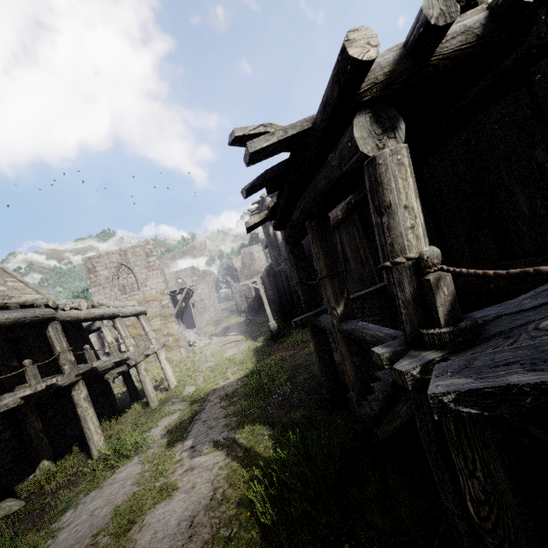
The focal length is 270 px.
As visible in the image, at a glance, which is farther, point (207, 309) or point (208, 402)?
point (207, 309)

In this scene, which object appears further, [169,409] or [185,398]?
[185,398]

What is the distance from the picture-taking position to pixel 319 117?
2.97 m

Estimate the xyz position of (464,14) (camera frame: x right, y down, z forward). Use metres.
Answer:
(2.05, -2.79, 2.94)

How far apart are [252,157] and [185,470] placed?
20.4 feet

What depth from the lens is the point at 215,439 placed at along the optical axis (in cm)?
668

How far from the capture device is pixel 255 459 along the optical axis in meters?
5.38

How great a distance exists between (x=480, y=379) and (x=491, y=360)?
9.7 inches

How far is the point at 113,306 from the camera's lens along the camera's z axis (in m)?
13.4

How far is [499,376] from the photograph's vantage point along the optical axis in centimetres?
147

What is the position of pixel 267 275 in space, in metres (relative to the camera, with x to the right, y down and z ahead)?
(-0.70, 0.14, 29.97)

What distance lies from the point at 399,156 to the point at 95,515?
7.62 meters

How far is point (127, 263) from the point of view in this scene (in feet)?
82.1

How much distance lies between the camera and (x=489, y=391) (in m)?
1.41

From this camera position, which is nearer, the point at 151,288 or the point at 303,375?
the point at 303,375

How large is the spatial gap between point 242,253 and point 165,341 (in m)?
36.8

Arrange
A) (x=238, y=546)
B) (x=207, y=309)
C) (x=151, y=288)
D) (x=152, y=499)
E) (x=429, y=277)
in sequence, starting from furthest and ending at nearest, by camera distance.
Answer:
1. (x=207, y=309)
2. (x=151, y=288)
3. (x=152, y=499)
4. (x=238, y=546)
5. (x=429, y=277)

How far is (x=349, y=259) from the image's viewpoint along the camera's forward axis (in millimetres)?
9188

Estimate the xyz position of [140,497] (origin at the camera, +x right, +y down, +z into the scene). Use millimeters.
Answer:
(-2477, 4150, 5098)

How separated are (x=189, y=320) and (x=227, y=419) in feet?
141

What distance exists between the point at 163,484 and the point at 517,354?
5998 mm

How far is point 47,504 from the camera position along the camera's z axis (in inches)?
269

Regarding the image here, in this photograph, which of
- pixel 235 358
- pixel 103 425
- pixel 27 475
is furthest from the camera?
pixel 235 358
